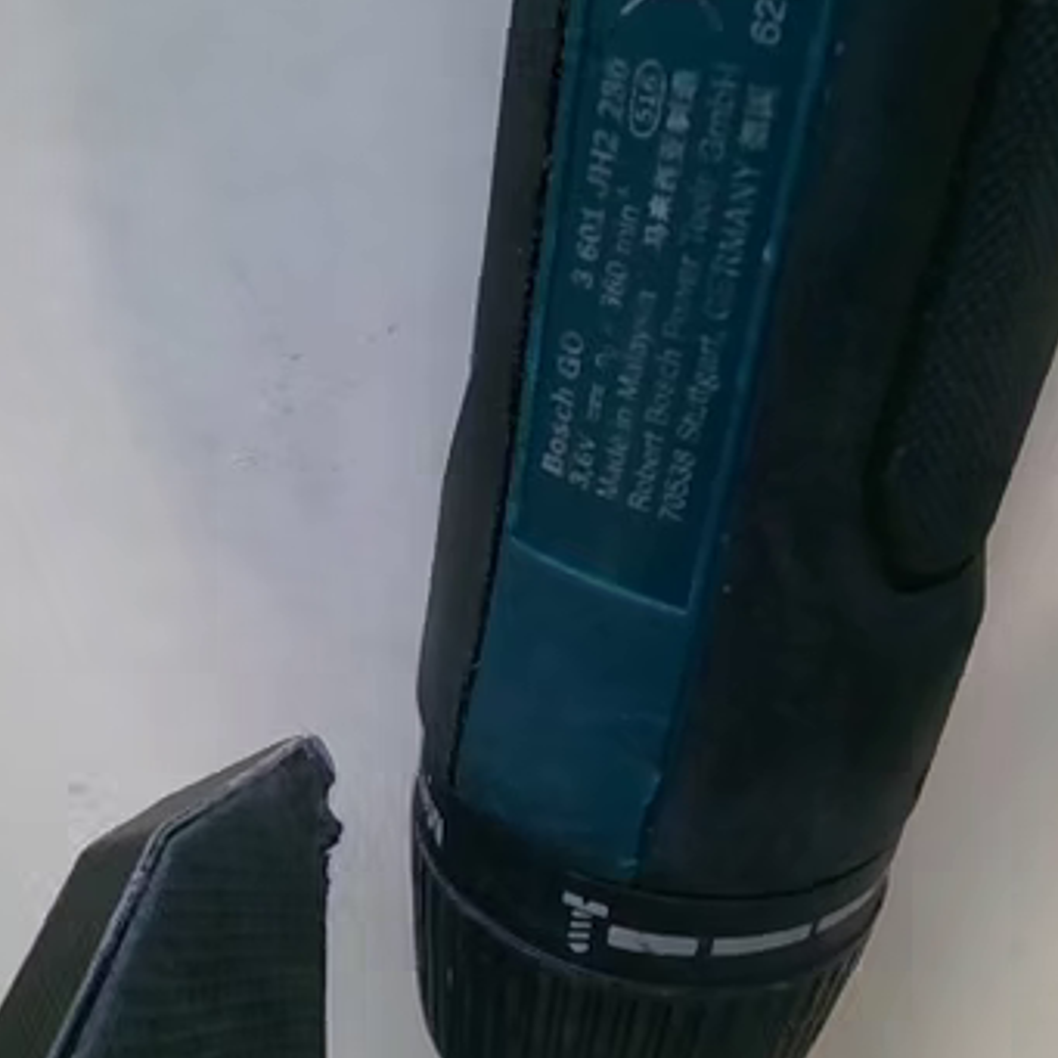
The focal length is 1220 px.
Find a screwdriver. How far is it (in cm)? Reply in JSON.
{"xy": [817, 119], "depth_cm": 6.6}
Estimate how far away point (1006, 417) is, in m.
0.078
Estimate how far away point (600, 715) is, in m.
0.082
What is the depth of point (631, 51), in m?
0.067
